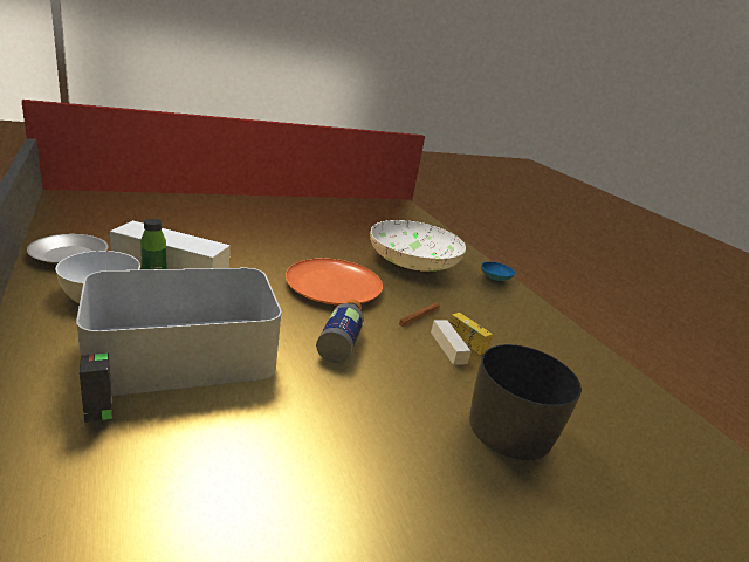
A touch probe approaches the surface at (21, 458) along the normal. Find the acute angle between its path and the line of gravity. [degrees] 0
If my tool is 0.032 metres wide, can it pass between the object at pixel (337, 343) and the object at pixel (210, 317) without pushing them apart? Yes.
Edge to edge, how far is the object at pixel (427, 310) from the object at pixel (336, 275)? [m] 0.077
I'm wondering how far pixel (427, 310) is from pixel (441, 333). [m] 0.105
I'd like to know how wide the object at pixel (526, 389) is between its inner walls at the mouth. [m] 0.134
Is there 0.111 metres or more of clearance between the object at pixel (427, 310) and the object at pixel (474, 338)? No.
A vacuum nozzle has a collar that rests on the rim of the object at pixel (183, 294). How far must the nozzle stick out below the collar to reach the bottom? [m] 0.101
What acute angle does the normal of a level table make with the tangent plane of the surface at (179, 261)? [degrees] 0
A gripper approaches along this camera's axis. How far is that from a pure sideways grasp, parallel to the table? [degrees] 26
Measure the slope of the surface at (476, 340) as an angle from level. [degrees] 89
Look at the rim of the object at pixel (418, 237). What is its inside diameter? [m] 0.230
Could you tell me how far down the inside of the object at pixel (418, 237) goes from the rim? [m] 0.062
